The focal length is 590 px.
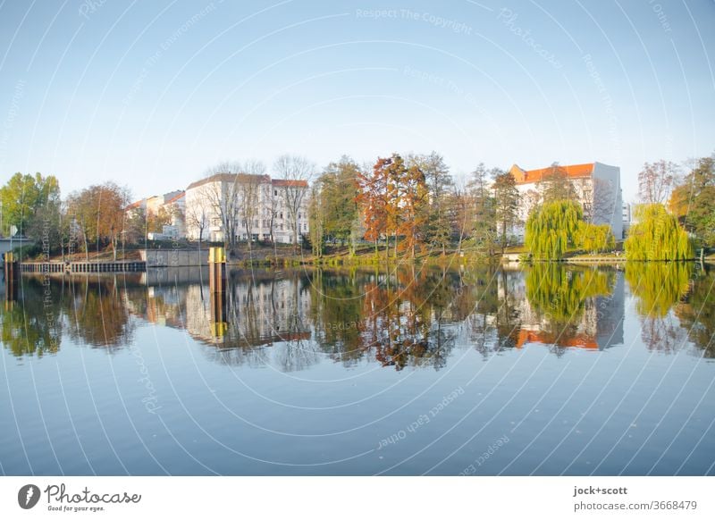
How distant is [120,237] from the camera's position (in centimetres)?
6050

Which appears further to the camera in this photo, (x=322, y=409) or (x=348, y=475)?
(x=322, y=409)

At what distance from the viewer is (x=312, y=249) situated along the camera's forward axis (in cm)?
5950

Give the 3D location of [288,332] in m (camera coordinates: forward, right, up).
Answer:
(14.08, -1.65, -1.73)

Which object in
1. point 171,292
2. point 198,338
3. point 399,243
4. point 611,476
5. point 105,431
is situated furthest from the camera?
point 399,243

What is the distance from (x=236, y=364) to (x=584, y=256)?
42.5 m

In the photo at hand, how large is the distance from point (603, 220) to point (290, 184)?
32250mm

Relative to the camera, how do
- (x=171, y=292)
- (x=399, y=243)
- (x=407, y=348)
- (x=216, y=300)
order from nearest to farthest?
1. (x=407, y=348)
2. (x=216, y=300)
3. (x=171, y=292)
4. (x=399, y=243)

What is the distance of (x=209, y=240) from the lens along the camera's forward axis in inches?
2660

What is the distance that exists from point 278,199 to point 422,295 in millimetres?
41845

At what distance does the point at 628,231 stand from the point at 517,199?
50.3ft

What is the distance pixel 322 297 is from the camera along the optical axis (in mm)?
22672

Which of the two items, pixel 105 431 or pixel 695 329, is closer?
pixel 105 431

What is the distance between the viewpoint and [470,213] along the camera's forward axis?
49.6 meters

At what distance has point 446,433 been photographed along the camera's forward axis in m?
6.74

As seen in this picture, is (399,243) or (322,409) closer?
(322,409)

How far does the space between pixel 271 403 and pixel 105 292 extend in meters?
23.1

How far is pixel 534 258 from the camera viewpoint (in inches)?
1886

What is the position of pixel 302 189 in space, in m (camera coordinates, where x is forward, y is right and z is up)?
(55.78, -5.18, 6.61)

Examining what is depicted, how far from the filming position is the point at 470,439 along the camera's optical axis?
6543 millimetres

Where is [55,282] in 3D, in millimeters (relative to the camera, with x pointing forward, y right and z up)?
(38125, -19424, -1468)

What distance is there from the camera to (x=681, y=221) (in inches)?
1842

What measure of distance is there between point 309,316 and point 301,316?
25 cm
